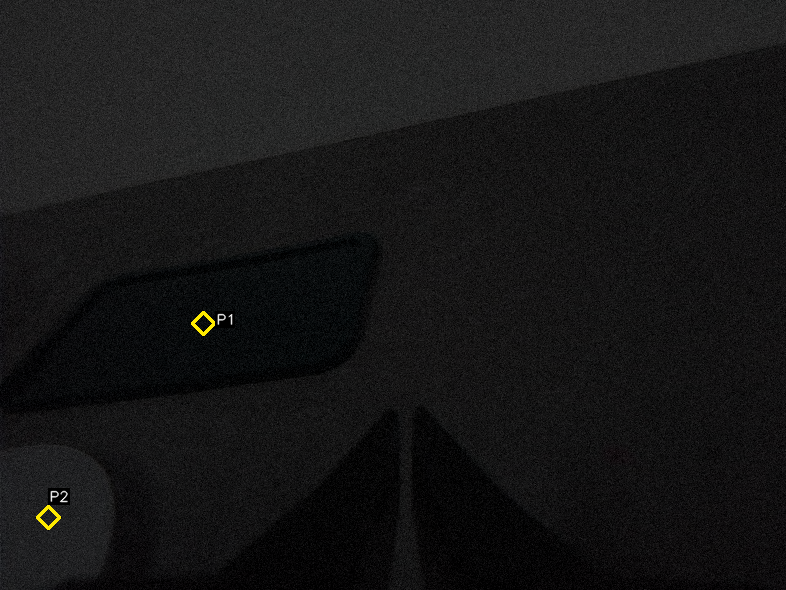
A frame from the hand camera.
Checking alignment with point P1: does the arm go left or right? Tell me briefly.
It's left for point P1.
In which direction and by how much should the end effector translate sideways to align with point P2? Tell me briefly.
18.4 centimetres left, roughly.
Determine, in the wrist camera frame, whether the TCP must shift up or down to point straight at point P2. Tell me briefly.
Looks like down.
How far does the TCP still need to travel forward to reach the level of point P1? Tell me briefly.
About 27.2 centimetres along the axis.
